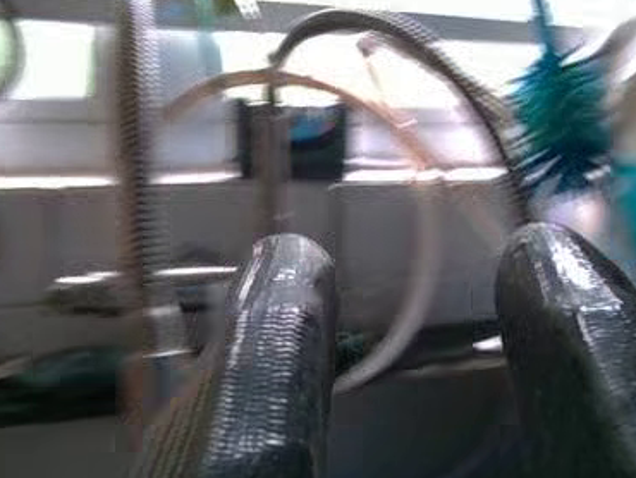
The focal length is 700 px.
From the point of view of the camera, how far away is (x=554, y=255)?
0.086 meters

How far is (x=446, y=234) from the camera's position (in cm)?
53.0

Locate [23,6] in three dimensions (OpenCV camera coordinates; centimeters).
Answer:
(-18.3, -14.5, 43.8)

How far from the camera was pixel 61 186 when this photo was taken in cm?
45.5

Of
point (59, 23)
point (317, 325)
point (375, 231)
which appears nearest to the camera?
point (317, 325)

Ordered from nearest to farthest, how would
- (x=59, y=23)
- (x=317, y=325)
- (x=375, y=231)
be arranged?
(x=317, y=325) < (x=59, y=23) < (x=375, y=231)

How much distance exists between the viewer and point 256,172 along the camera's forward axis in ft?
1.502

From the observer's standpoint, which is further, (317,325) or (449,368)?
(449,368)

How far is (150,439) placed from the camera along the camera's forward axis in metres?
0.068

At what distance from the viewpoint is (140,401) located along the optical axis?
0.839 feet

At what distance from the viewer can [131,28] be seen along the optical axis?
0.299 meters

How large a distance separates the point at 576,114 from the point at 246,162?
224 millimetres

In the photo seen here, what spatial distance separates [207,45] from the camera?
1.548 feet

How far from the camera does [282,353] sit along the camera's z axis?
2.71 inches

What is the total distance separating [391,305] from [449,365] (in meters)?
0.062

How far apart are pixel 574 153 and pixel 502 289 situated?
11.31 inches

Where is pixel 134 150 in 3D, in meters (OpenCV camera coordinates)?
(-0.073, -0.036, 0.282)

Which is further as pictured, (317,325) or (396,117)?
(396,117)

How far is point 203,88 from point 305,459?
1.261 feet

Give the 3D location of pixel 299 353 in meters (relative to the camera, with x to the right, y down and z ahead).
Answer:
(-0.002, 0.012, 0.070)

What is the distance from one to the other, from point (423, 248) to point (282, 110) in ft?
0.515

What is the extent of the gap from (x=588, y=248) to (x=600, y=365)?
2.8 centimetres
